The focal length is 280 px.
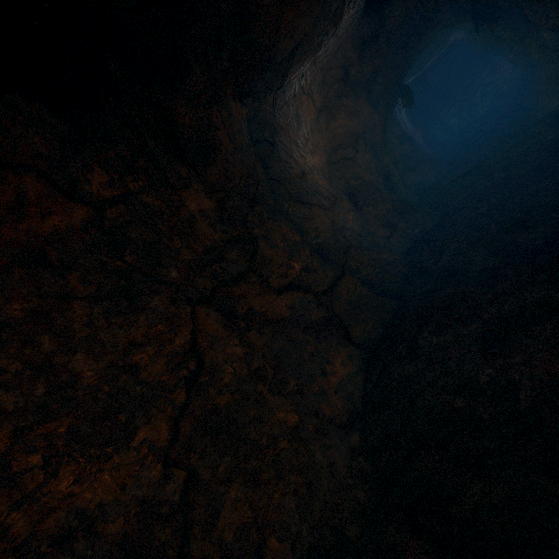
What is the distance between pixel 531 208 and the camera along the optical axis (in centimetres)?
503

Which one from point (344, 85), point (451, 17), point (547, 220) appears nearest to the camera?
point (547, 220)

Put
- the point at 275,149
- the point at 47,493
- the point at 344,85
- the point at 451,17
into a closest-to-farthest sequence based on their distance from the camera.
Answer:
the point at 47,493 → the point at 275,149 → the point at 344,85 → the point at 451,17

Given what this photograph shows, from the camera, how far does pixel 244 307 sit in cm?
392

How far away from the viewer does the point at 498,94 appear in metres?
19.2

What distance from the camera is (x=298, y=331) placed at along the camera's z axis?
4.29 metres

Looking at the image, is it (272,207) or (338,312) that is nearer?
(338,312)

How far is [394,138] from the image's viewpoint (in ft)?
41.1

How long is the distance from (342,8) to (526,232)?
446 cm

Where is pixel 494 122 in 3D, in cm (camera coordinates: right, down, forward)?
(1110, -809, 1441)

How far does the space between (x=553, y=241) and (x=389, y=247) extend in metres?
3.34

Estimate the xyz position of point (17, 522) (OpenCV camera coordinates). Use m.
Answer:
(-1.95, 1.82, 2.09)

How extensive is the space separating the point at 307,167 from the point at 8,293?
18.9 feet

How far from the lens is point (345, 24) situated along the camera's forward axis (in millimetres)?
5676

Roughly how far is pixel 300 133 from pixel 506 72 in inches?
849

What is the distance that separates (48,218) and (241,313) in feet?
7.58

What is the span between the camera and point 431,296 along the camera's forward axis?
4.55 m

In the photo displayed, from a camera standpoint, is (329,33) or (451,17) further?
(451,17)

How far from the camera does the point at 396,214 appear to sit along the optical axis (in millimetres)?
7922

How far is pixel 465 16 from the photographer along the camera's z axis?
898 cm

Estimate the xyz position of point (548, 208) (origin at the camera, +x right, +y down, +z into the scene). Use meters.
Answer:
(4.40, -1.17, 4.58)

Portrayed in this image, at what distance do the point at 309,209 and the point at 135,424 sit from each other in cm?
489

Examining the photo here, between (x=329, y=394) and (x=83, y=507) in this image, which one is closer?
(x=83, y=507)
